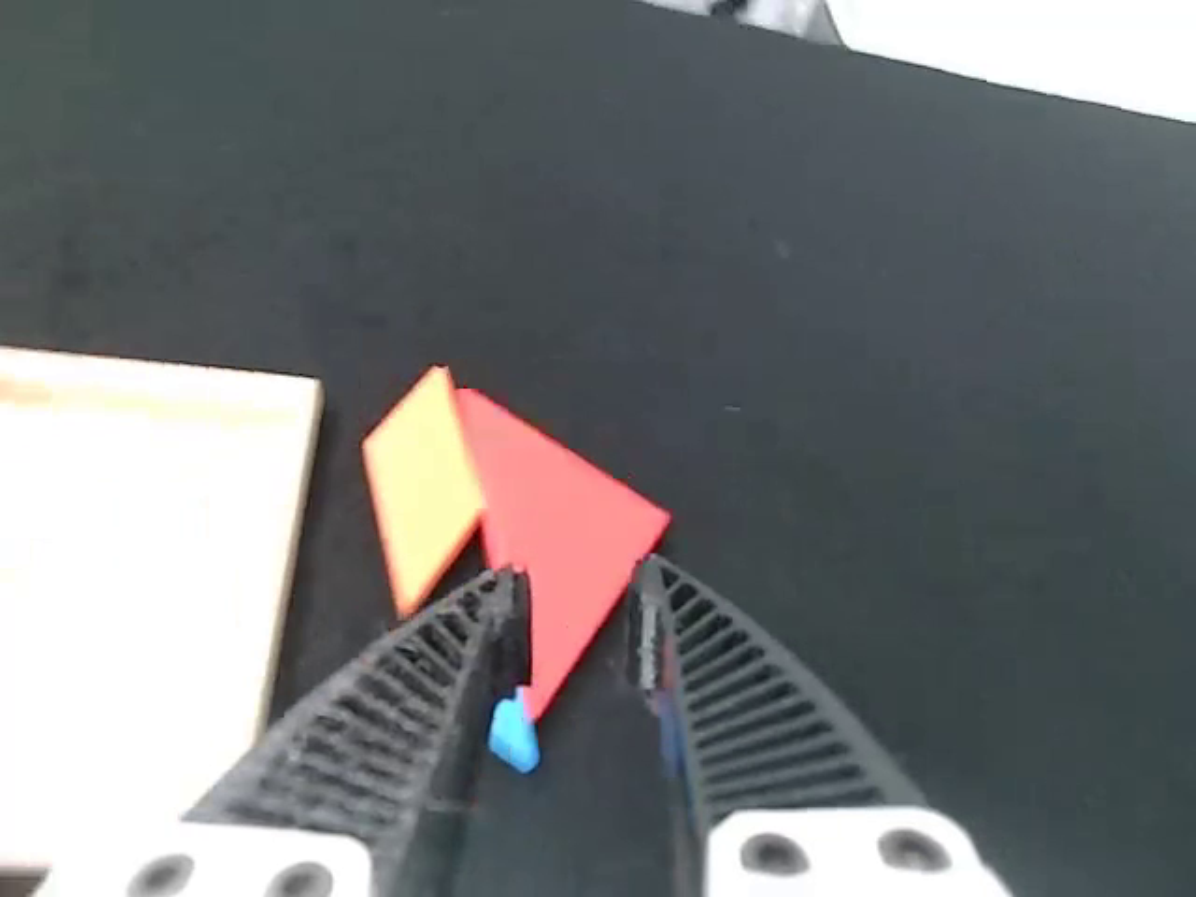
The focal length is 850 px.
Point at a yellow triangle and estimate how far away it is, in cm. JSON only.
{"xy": [425, 490], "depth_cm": 22.0}
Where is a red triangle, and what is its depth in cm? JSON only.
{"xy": [563, 522], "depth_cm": 22.2}
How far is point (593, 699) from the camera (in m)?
0.20
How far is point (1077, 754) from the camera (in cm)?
21.7
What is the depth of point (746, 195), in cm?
31.1
